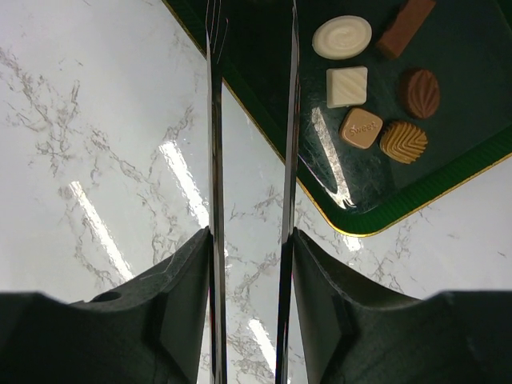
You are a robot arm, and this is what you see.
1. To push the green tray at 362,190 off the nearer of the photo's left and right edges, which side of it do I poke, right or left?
Left
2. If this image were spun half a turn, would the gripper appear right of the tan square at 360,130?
Yes
